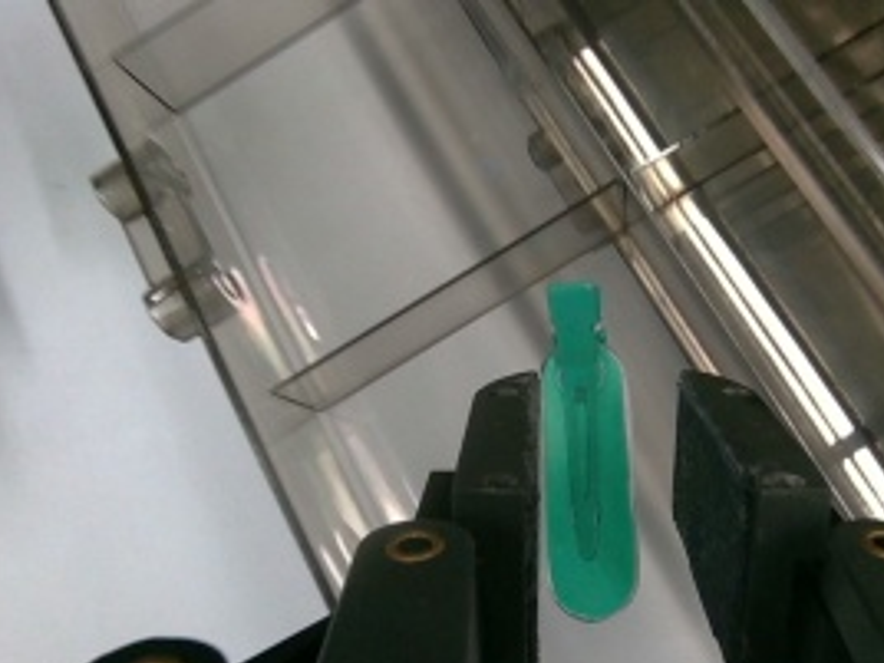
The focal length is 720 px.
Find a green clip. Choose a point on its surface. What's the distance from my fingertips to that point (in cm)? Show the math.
Where the fingertips would meet: at (608, 450), depth ≈ 11.2 cm
Green clip: at (585, 440), depth ≈ 9.7 cm
Ahead = object depth - fingertip depth = 9.7 - 11.2 = -1.5 cm
Right of the fingertips ≈ -0.4 cm
Down from the fingertips ≈ -0.2 cm
Total distance = sqrt(ahead^2 + right^2 + down^2) = sqrt((-1.5)^2 + (-0.4)^2 + (-0.2)^2) = 1.6 cm
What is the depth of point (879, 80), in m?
0.201
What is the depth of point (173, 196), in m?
0.119
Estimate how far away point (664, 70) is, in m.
0.207
